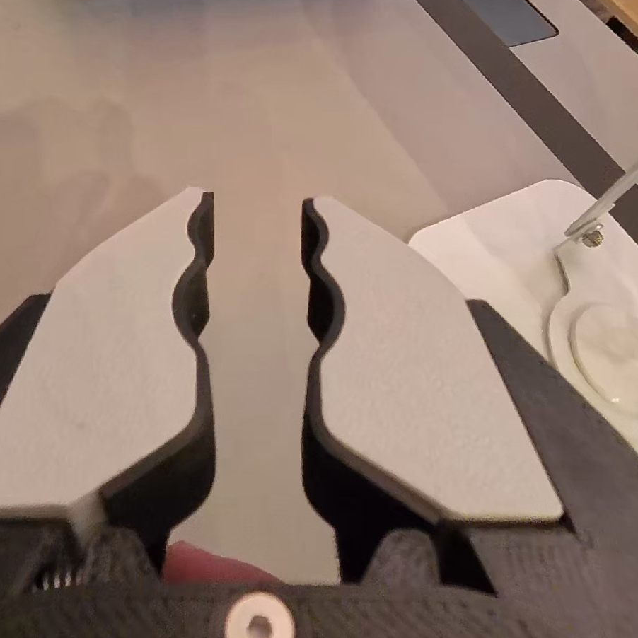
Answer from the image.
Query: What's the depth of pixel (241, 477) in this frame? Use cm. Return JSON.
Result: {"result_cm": 25.4}
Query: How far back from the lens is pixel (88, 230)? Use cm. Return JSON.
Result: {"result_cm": 27.4}
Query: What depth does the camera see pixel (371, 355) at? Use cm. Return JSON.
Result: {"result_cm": 8.7}
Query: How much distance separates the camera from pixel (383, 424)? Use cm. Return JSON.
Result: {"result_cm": 7.8}
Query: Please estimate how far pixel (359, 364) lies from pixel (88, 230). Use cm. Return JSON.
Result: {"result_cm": 23.1}
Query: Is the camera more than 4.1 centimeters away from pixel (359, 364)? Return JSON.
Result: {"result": true}
